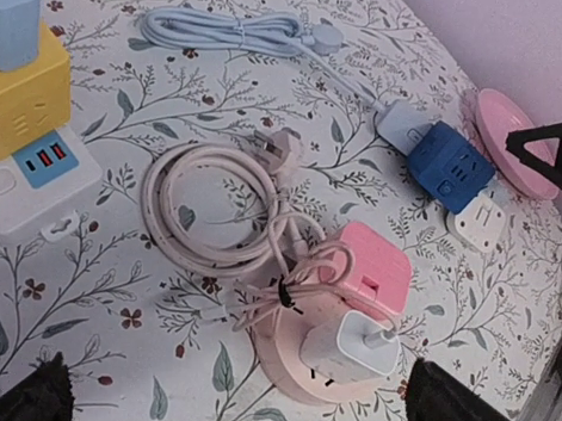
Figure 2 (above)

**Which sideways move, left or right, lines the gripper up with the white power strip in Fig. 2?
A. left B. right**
A

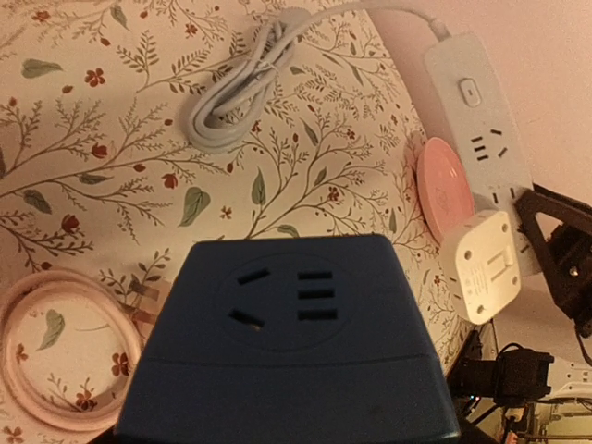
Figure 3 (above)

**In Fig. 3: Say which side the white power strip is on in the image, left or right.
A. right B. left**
A

